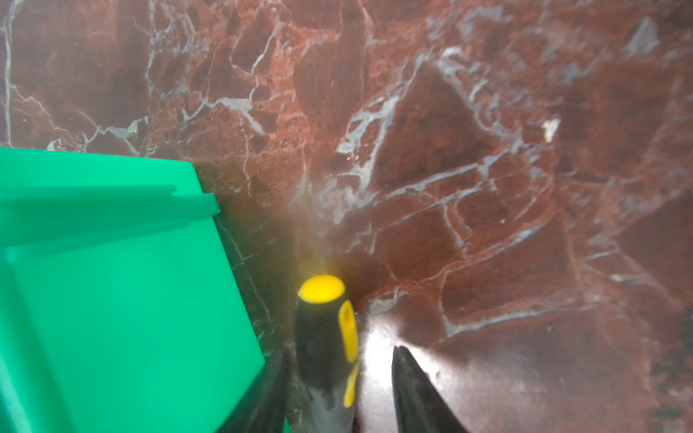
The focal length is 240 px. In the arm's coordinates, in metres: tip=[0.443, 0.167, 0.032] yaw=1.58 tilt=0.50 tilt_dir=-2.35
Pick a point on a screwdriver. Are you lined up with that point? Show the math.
Screwdriver: at (325, 337)
Where the gripper would land: (335, 356)
Offset right in the picture ≈ -0.002 m
Offset up in the picture ≈ 0.009 m
Picture right, in the arm's axes = (cos(yaw), sin(yaw)) = (cos(1.58), sin(1.58)) = (-0.009, 1.000)
Picture up, in the arm's axes = (-sin(yaw), cos(yaw)) = (-1.000, -0.009)
Move = offset right × picture right + offset up × picture up = -0.002 × (-0.009, 1.000) + 0.009 × (-1.000, -0.009) = (-0.009, -0.002) m
Goal = tip + move = (0.443, 0.167) + (-0.009, -0.002) = (0.434, 0.165) m
Distance to move = √((-0.009)² + (-0.002)²) = 0.009 m
Lined up (within 0.02 m)? 0.009 < 0.02, so yes
